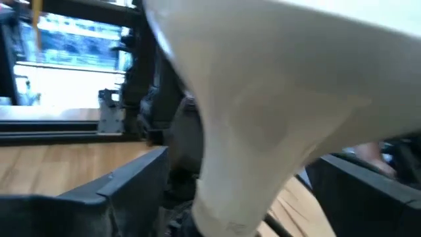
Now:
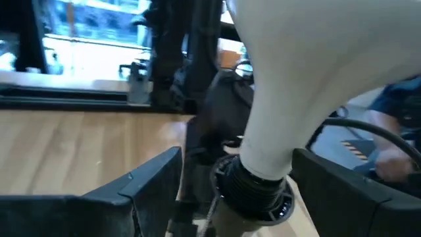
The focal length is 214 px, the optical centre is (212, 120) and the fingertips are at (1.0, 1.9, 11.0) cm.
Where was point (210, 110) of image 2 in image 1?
[174, 143]
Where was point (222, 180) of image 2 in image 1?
[176, 234]
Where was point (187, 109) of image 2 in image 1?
[155, 140]
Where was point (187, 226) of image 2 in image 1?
out of view
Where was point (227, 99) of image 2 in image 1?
[193, 129]
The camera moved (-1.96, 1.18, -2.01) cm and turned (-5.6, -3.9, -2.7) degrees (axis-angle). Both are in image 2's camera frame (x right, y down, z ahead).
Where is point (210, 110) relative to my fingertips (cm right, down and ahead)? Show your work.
In image 1: (174, 143)
Lens distortion: small
Corrected for the turn = (174, 143) rotated by (5.6, 3.9, 2.7) degrees = (189, 120)
Shift in x = 189 - 210 = -21 px
Pixels from centre = 189 - 212 = -23 px
Depth = (focal length * move right - pixels from centre * move ahead) / shift = (214 * (-1.96) - (-23) * (-2.01)) / (-21) = (-419.44 - 46.23) / (-21) = -465.67 / (-21) = 22.2 cm
Right of the camera = (x - centre x) * depth / focal length = (210 - 212) * 22.2 / 214 = -0.2 cm
Down from the camera = (y - centre y) * depth / focal length = (110 - 120) * 22.2 / 214 = -1.0 cm
From the fingertips = (right, down, depth) - fingertips = (-0.2, -1.0, 22.2) - (1.0, 1.9, 11.0) = (-1.2, -2.9, 11.2) cm
Between the fingers? no
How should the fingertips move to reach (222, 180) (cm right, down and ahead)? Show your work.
In image 1: (176, 234)
Lens distortion: small
Corrected for the turn = (176, 234) rotated by (5.6, 3.9, 2.7) degrees = (188, 206)
Shift in x = 188 - 222 = -34 px
Pixels from centre = 188 - 212 = -24 px
Depth = (focal length * move right - pixels from centre * move ahead) / shift = (214 * (-1.96) - (-24) * (-2.01)) / (-34) = (-419.44 - 48.24) / (-34) = -467.68 / (-34) = 13.8 cm
Right of the camera = (x - centre x) * depth / focal length = (222 - 212) * 13.8 / 214 = 0.6 cm
Down from the camera = (y - centre y) * depth / focal length = (180 - 120) * 13.8 / 214 = 3.9 cm
From the fingertips = (right, down, depth) - fingertips = (0.6, 3.9, 13.8) - (1.0, 1.9, 11.0) = (-0.4, 2.0, 2.8) cm
Between the fingers? no
